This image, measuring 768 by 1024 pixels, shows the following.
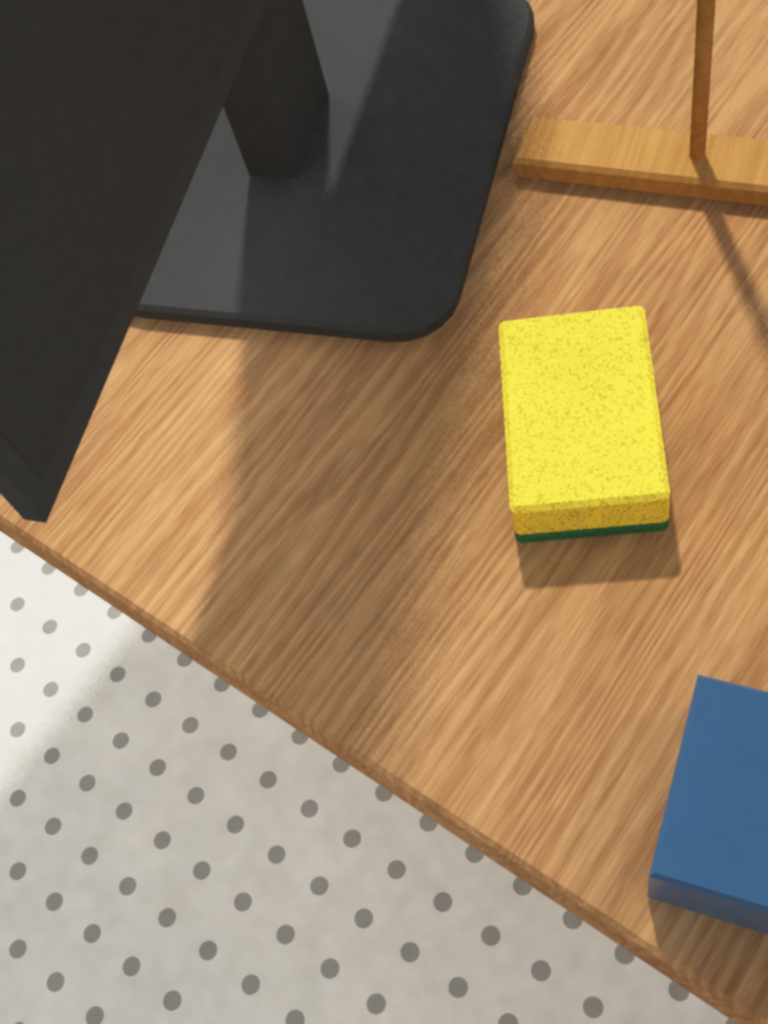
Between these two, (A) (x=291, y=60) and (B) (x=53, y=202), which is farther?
(A) (x=291, y=60)

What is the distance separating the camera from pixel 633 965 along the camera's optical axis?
3.328ft

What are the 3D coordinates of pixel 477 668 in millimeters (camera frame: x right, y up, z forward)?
(34, -58, 441)

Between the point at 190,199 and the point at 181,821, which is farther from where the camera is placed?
the point at 181,821

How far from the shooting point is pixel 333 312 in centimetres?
52.3

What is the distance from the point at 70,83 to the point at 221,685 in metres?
0.907

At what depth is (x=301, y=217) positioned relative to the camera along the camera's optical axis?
555 mm

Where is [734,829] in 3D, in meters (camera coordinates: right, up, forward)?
(0.107, -0.097, 0.365)

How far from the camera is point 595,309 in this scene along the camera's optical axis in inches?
20.13

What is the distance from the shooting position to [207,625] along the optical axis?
471mm

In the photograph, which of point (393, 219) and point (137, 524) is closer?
point (137, 524)

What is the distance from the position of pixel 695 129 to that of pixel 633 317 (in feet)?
0.328

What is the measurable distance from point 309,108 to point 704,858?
0.384m

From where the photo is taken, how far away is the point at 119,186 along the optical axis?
0.394 m

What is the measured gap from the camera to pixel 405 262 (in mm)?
530

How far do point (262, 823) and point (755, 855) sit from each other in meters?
0.827

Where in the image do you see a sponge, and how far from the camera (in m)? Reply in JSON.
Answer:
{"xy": [582, 426], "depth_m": 0.453}

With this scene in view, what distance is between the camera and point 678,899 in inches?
14.88
